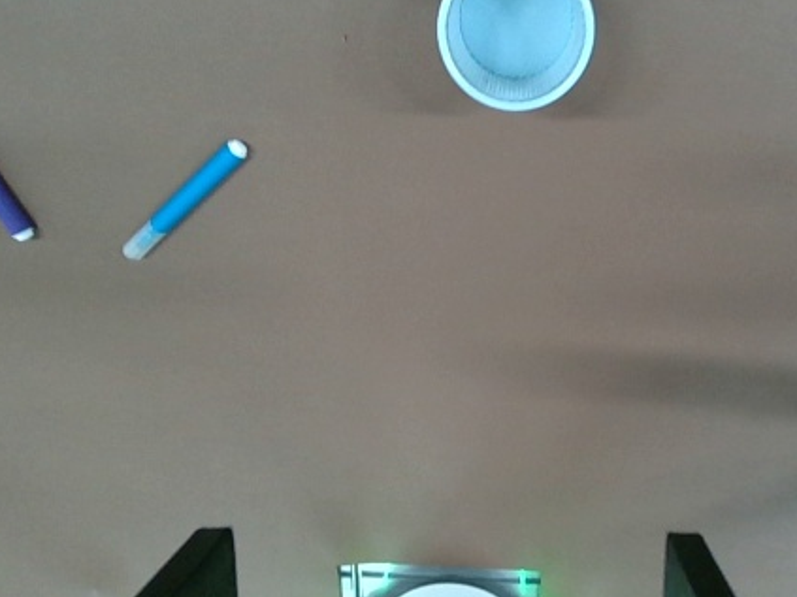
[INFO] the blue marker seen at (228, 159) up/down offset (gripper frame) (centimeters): 10.7 up
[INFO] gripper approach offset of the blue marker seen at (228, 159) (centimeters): 38.8
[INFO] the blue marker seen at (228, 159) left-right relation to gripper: left
